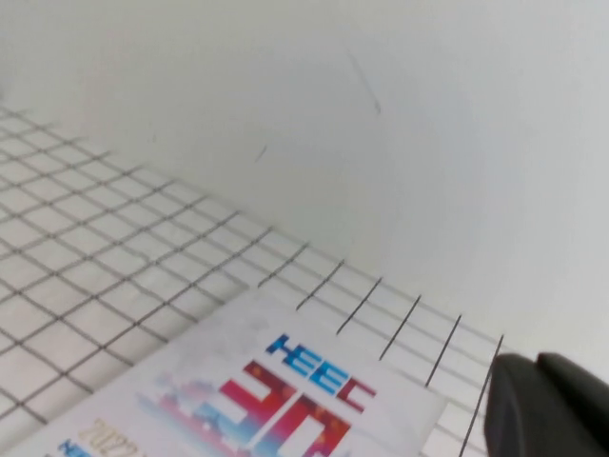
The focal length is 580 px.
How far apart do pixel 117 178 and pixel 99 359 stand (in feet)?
0.832

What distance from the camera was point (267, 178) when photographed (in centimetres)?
65.5

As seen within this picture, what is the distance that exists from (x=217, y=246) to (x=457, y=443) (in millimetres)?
298

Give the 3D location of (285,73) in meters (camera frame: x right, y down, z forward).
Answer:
(-0.017, -0.171, 0.590)

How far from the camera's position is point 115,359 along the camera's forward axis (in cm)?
45.3

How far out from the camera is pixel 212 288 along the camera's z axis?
1.809 feet

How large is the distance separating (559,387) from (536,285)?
51.1cm

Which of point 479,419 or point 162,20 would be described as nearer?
point 479,419

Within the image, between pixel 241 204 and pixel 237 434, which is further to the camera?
pixel 241 204

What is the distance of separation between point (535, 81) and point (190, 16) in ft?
1.148

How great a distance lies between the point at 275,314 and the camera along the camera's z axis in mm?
536

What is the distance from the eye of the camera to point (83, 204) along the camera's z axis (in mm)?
582

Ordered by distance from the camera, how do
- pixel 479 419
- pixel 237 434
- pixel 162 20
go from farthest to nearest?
pixel 162 20 > pixel 479 419 > pixel 237 434

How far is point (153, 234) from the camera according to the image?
1.907ft

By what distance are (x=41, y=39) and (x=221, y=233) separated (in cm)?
33.4

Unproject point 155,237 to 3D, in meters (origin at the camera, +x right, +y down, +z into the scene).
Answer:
(-0.147, -0.004, 0.580)

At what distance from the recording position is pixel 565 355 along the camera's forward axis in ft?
1.953

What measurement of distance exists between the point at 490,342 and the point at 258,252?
26.2 centimetres

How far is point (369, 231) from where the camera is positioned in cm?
62.8

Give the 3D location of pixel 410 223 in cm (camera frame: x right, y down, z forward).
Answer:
(11.3, -1.9, 60.3)

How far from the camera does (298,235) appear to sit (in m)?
0.668

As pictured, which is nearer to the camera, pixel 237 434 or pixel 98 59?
pixel 237 434

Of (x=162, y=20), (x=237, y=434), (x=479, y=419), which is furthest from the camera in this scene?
(x=162, y=20)
